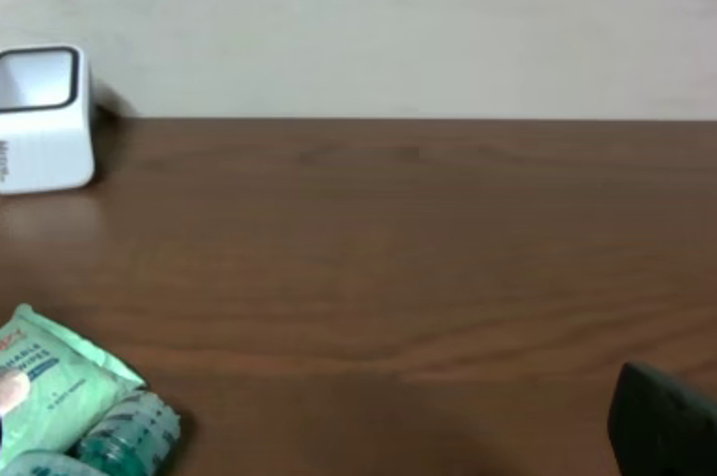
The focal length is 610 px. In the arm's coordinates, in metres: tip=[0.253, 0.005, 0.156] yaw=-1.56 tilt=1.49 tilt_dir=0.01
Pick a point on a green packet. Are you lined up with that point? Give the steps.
Green packet: at (58, 378)
Where the gripper would land if it went straight down: below the picture
Error right in the picture: about -0.114 m
Error up in the picture: about 0.140 m
Picture right, in the arm's axes = (cos(yaw), sin(yaw)) = (cos(-1.56), sin(-1.56)) = (0.011, -1.000)
Picture up, in the arm's axes = (-sin(yaw), cos(yaw)) = (1.000, 0.011)
Move = error right * picture right + error up * picture up = -0.114 * (0.011, -1.000) + 0.140 * (1.000, 0.011) = (0.139, 0.116) m
Goal = tip + move = (0.253, 0.005) + (0.139, 0.116) = (0.392, 0.121) m
Distance to move = sqrt(0.139^2 + 0.116^2) = 0.181 m
Lined up (within 0.02 m)? 0.181 >= 0.02, so no
